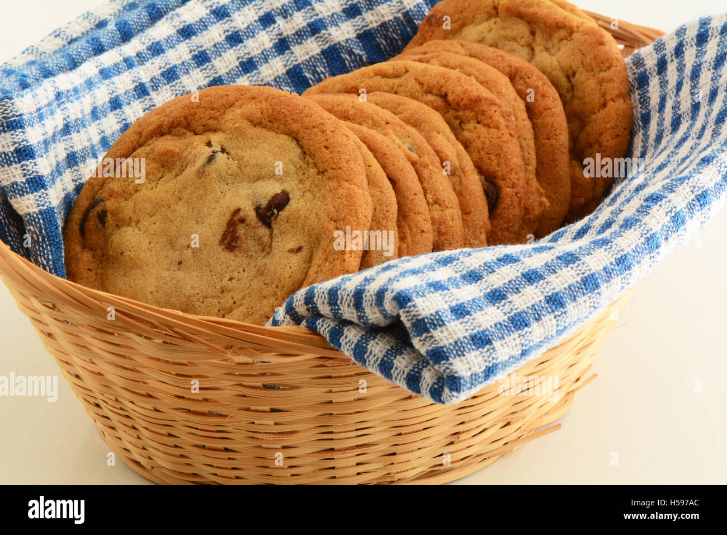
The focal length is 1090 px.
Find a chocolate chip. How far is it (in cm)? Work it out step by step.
Pixel: (232, 231)
Opposite edges: (227, 249), (239, 208)
Size in pixels = sqrt((239 - 227)^2 + (249 - 208)^2) = 43 px
Physical size: about 1.2 cm
Distance = focal length * physical size / size in pixels = 1090 * 1.2 / 43 = 30.4 cm
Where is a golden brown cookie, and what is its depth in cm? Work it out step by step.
Pixel: (221, 206)
Opposite edges: (66, 247), (363, 167)
Size in pixels = sqrt((363 - 66)^2 + (247 - 167)^2) = 308 px
Physical size: about 8.7 cm
Distance = focal length * physical size / size in pixels = 1090 * 8.7 / 308 = 30.8 cm
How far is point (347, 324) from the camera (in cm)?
25.2
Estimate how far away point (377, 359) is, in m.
0.25
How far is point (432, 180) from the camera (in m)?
0.31
